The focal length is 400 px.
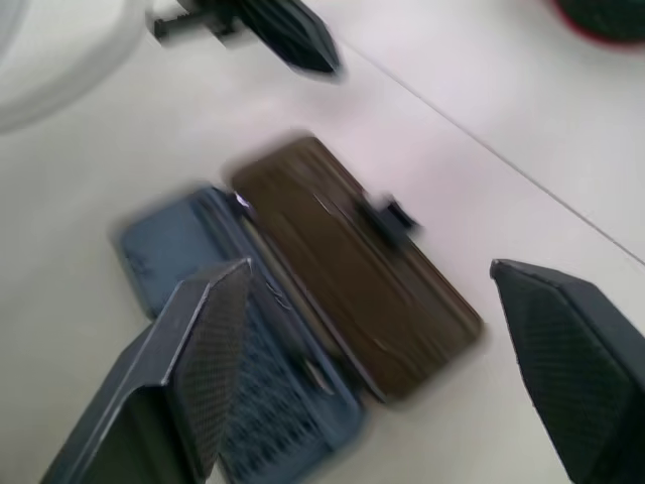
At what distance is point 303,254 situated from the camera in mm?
266

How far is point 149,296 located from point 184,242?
43 millimetres

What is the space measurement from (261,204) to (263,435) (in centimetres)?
15.2

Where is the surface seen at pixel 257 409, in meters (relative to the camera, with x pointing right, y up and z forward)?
(-0.033, -0.094, 0.221)

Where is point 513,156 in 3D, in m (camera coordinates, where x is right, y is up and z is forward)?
(0.158, 0.069, 0.318)

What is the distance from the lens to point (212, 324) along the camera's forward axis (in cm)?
7.2

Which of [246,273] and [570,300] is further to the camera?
[246,273]

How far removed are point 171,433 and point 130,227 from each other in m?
0.247

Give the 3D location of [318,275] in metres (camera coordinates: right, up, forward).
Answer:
(0.001, -0.022, 0.258)

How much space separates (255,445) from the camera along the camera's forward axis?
0.213 meters

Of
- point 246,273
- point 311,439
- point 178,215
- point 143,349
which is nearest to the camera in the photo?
point 143,349

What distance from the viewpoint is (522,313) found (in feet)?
0.284

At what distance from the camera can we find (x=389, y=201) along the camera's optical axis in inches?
11.19

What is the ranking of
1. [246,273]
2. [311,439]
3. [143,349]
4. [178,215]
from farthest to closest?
1. [178,215]
2. [311,439]
3. [246,273]
4. [143,349]

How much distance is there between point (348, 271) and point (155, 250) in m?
0.131

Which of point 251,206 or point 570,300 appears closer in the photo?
point 570,300

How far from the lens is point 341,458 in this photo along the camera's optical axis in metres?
0.217

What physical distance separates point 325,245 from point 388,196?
6.9cm

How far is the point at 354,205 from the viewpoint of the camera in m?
0.282

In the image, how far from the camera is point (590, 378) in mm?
64

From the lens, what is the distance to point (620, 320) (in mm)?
65
